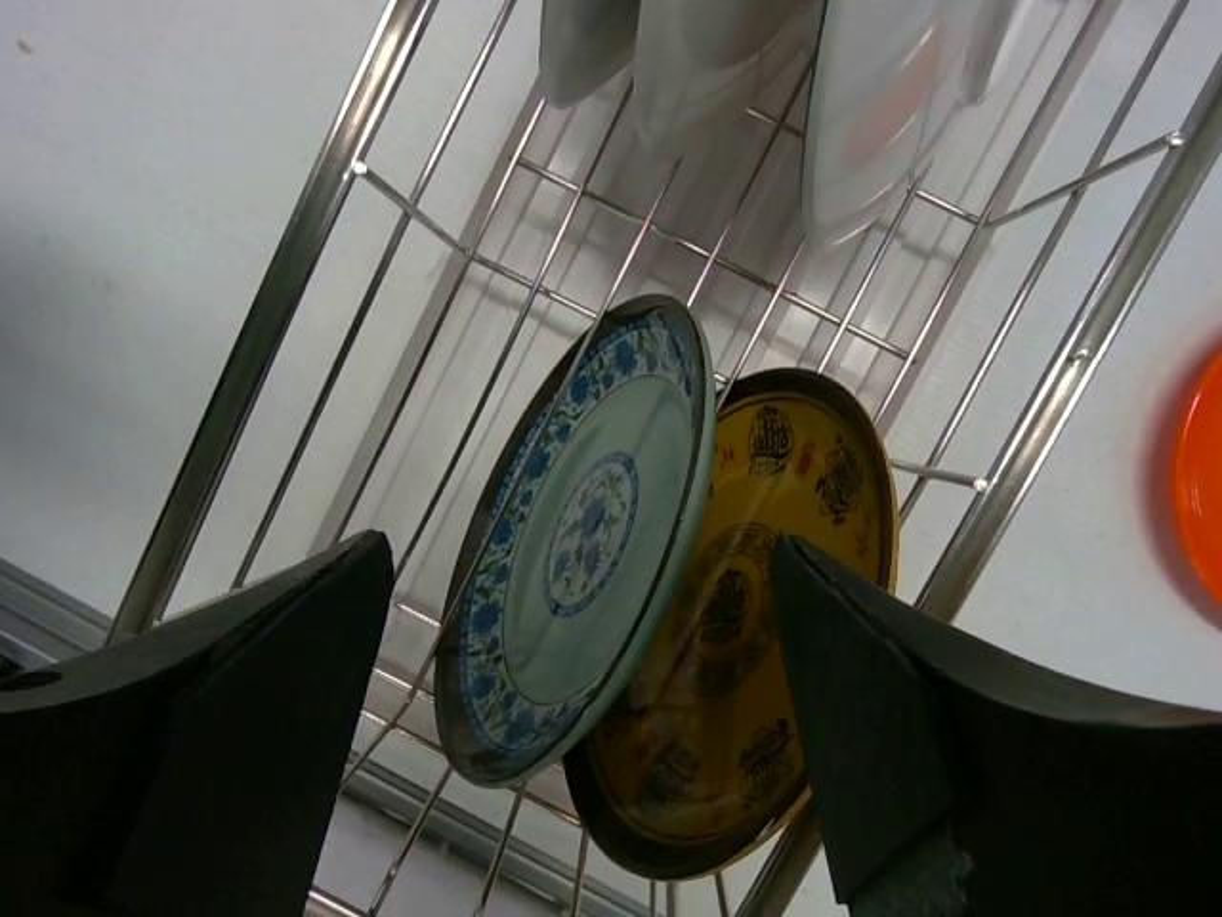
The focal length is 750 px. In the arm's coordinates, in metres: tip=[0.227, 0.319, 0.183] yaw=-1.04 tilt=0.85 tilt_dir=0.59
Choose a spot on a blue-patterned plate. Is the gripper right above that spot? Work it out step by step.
Blue-patterned plate: pixel (566, 597)
Spot straight below the gripper: (608, 516)
Gap right in the image ≈ -0.013 m
Gap up in the image ≈ -0.026 m
Image right, in the arm's axes = (cos(yaw), sin(yaw)) = (cos(-1.04), sin(-1.04)) = (0.506, -0.862)
Image up, in the arm's axes = (-sin(yaw), cos(yaw)) = (0.862, 0.506)
Move = gap right · image right + gap up · image up = -0.013 · (0.506, -0.862) + (-0.026) · (0.862, 0.506) = (-0.029, -0.002) m
Target = tip + move = (0.227, 0.319) + (-0.029, -0.002) = (0.198, 0.317) m
Distance to move = √((-0.029)² + (-0.002)²) = 0.029 m
Lined up (within 0.02 m)? 0.029 ≥ 0.02, so no
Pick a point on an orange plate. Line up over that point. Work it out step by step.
Orange plate: pixel (1190, 520)
Spot straight below the gripper: (608, 516)
Gap right in the image ≈ 0.229 m
Gap up in the image ≈ -0.008 m
Image right, in the arm's axes = (cos(yaw), sin(yaw)) = (cos(-1.04), sin(-1.04)) = (0.506, -0.862)
Image up, in the arm's axes = (-sin(yaw), cos(yaw)) = (0.862, 0.506)
Move = gap right · image right + gap up · image up = 0.229 · (0.506, -0.862) + (-0.008) · (0.862, 0.506) = (0.109, -0.201) m
Target = tip + move = (0.227, 0.319) + (0.109, -0.201) = (0.336, 0.118) m
Distance to move = √(0.109² + (-0.201)²) = 0.229 m
Lined up to begin with (within 0.02 m)? 0.229 ≥ 0.02, so no
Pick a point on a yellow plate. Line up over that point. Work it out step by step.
Yellow plate: pixel (684, 778)
Spot straight below the gripper: (608, 516)
Gap right in the image ≈ 0.023 m
Gap up in the image ≈ -0.075 m
Image right, in the arm's axes = (cos(yaw), sin(yaw)) = (cos(-1.04), sin(-1.04)) = (0.506, -0.862)
Image up, in the arm's axes = (-sin(yaw), cos(yaw)) = (0.862, 0.506)
Move = gap right · image right + gap up · image up = 0.023 · (0.506, -0.862) + (-0.075) · (0.862, 0.506) = (-0.053, -0.058) m
Target = tip + move = (0.227, 0.319) + (-0.053, -0.058) = (0.174, 0.261) m
Distance to move = √((-0.053)² + (-0.058)²) = 0.079 m
Lined up to begin with (within 0.02 m)? 0.079 ≥ 0.02, so no
